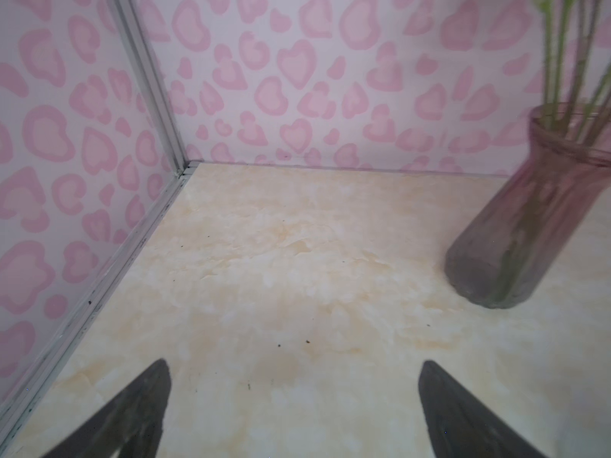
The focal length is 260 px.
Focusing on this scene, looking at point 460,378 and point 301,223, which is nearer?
point 460,378

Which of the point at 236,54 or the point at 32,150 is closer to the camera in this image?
the point at 32,150

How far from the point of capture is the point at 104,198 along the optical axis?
0.436 metres

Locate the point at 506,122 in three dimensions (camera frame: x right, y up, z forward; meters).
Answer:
(0.384, 0.191, 0.514)

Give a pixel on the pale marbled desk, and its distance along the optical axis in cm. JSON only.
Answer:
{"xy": [292, 258], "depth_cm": 40.7}

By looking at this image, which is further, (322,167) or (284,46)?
(322,167)

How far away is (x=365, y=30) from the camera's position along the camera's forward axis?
1.443 feet

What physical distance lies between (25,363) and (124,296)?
0.485 feet

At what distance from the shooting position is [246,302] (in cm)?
35.6

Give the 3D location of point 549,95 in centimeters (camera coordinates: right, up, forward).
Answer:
(23.1, 11.8, 25.7)

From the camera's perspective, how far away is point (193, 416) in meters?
0.265

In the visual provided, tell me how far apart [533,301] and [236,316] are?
39.9 cm

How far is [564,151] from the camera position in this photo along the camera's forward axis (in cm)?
22.4

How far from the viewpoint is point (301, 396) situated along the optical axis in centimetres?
28.1

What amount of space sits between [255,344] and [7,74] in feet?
1.410

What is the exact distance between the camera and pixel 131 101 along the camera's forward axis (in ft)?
1.578

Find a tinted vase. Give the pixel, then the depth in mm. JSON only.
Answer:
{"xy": [546, 221], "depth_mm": 269}

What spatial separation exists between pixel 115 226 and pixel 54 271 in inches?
4.87

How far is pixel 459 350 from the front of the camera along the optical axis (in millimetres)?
317
